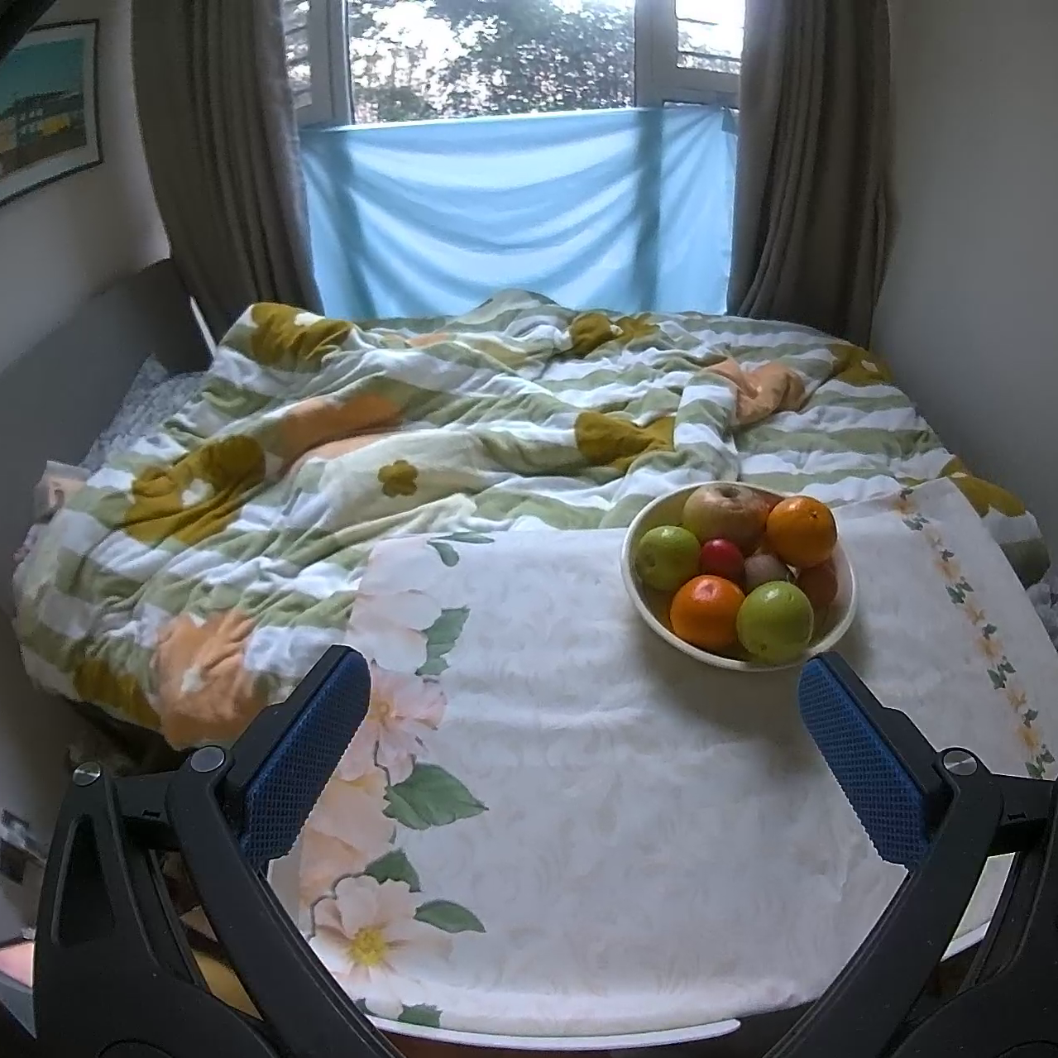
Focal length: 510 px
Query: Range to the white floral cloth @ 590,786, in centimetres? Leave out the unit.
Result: 30
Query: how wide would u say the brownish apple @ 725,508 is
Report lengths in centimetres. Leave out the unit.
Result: 7
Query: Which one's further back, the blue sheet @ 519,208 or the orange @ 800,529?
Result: blue sheet
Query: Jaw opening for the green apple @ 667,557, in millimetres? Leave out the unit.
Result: 53
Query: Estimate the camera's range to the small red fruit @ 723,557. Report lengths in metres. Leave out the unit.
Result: 0.37
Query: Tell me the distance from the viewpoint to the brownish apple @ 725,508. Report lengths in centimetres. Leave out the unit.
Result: 39
